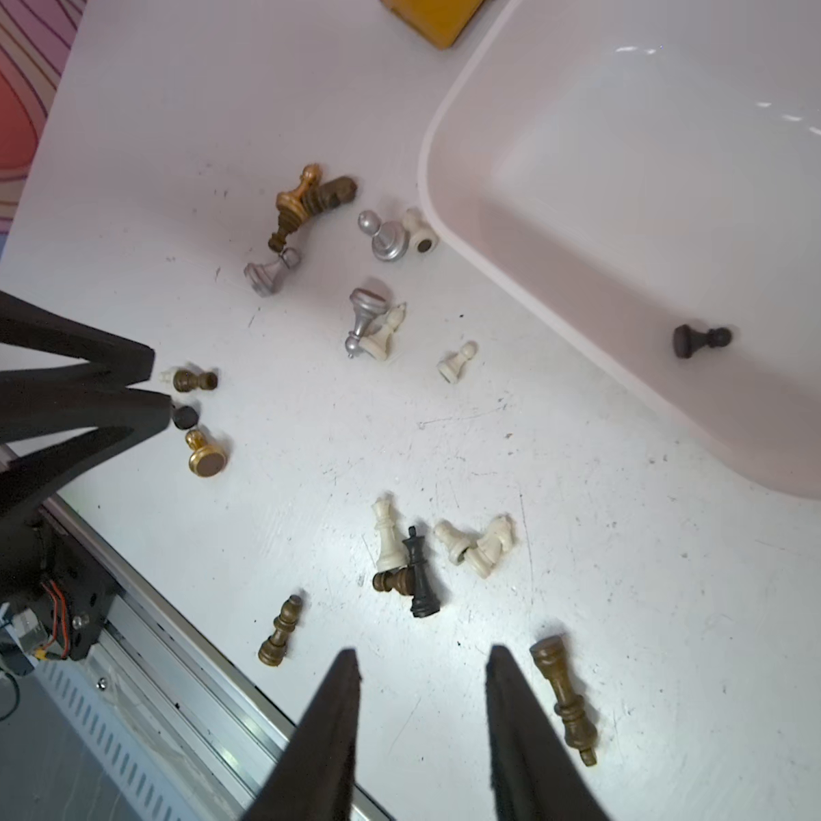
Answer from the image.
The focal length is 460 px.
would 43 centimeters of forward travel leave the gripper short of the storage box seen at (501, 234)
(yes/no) no
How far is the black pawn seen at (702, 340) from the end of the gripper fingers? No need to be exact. approx. 21 centimeters
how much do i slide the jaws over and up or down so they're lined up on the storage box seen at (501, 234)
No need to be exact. right: 4 centimeters and up: 5 centimeters
